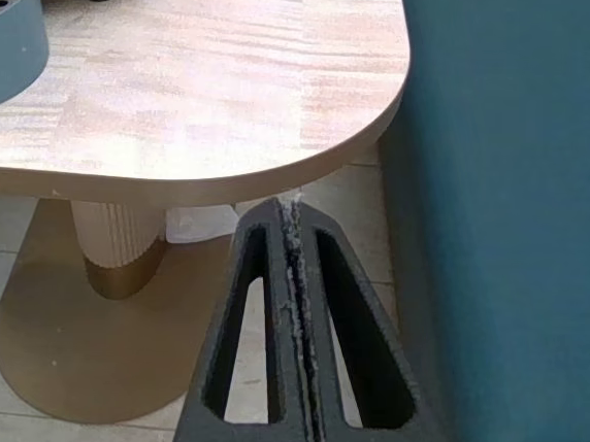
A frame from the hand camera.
Depth reading at the surface at <444, 34>?
Answer:
Approx. 104.6 centimeters
Depth reading at the surface at <121, 346>?
Answer:
Approx. 109.3 centimeters
Depth reading at the surface at <571, 397>?
Answer:
Approx. 63.0 centimeters
